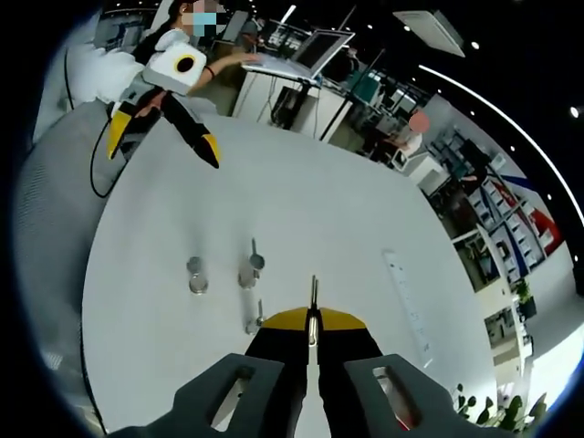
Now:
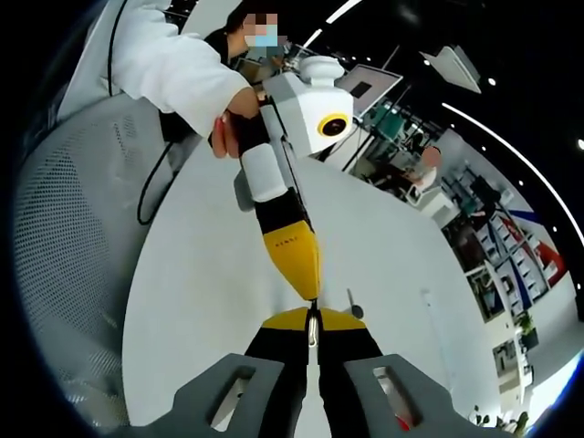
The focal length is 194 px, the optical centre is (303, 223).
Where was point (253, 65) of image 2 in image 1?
[227, 45]
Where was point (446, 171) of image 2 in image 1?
[436, 136]
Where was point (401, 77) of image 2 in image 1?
[353, 34]
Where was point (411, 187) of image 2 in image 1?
[396, 152]
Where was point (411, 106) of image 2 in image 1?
[387, 69]
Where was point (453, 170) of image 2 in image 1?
[443, 135]
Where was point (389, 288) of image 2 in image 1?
[333, 243]
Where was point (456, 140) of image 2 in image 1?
[444, 105]
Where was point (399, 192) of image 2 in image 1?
[385, 158]
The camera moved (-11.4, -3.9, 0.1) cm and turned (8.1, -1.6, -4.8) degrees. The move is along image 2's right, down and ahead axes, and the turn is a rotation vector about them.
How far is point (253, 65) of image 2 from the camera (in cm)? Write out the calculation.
Match in image 1: (227, 45)
Lens distortion: too large to triangulate
Estimated depth ≈ 283.4 cm
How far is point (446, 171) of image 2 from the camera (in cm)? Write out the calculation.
Match in image 1: (436, 136)
Lens distortion: too large to triangulate
Estimated depth ≈ 420.0 cm
